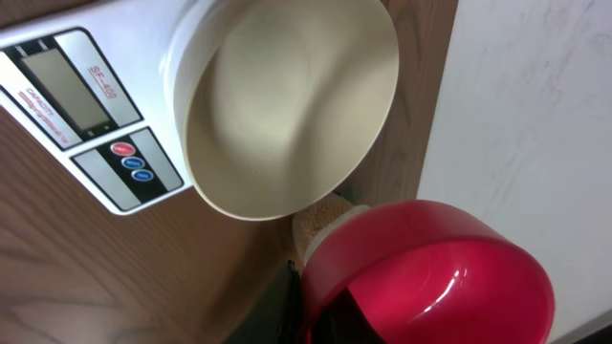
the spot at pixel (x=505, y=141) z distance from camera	45.9 cm
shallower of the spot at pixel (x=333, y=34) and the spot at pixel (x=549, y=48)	The spot at pixel (x=333, y=34)
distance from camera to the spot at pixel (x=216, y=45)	14.0 cm
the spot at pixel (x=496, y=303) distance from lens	9.9 cm
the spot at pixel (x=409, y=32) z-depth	37.7 cm
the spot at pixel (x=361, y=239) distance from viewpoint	8.0 cm
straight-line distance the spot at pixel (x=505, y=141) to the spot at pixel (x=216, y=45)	46.3 cm
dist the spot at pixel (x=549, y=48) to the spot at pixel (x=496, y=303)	37.7 cm
